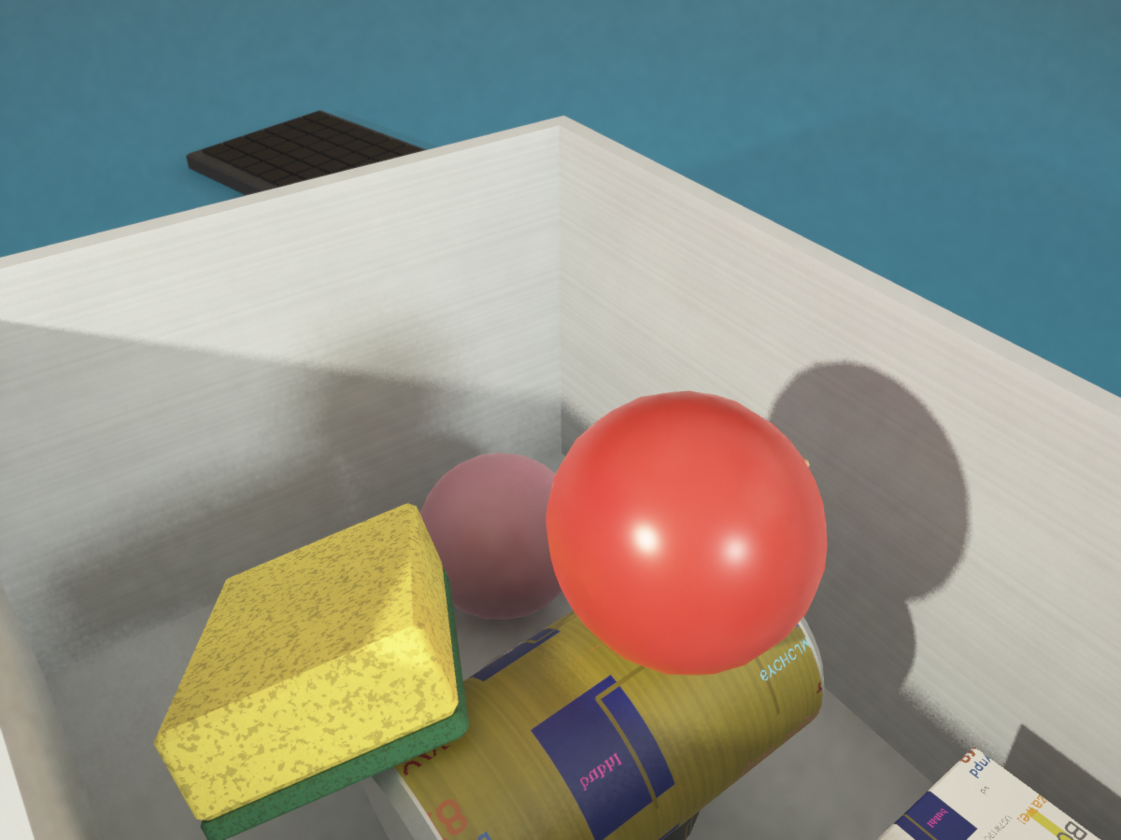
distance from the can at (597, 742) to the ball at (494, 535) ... 13.1 cm.
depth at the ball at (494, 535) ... 38.1 cm.
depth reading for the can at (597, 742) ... 26.0 cm.
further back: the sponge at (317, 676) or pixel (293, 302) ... Pixel (293, 302).
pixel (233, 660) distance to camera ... 27.1 cm.
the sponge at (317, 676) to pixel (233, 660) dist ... 3.8 cm.
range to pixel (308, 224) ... 37.0 cm.
